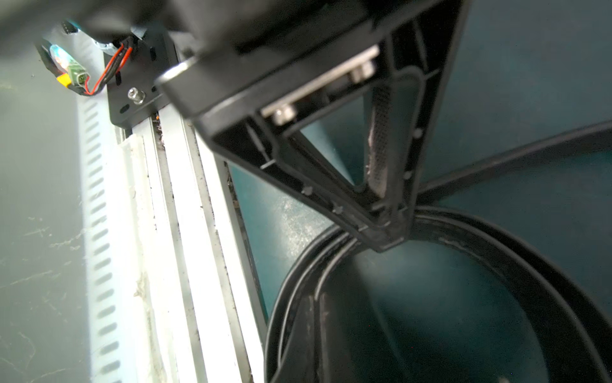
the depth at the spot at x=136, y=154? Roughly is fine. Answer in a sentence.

From the viewpoint of this photo, the spot at x=136, y=154 is 182 millimeters away.

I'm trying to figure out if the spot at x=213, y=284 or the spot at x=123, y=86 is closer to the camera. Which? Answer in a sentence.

Between the spot at x=213, y=284 and the spot at x=123, y=86, the one closer to the camera is the spot at x=213, y=284.

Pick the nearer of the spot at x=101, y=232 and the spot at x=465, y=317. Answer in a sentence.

Between the spot at x=101, y=232 and the spot at x=465, y=317, the one that comes first in depth is the spot at x=465, y=317.

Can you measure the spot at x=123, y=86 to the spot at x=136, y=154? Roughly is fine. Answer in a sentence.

Between the spot at x=123, y=86 and the spot at x=136, y=154, the distance is 64 millimeters.

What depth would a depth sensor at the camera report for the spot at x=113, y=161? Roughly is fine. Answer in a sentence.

Seen from the camera, the spot at x=113, y=161 lies at a depth of 190 millimeters.

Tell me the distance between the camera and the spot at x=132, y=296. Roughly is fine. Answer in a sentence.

The camera is separated from the spot at x=132, y=296 by 154 millimeters.

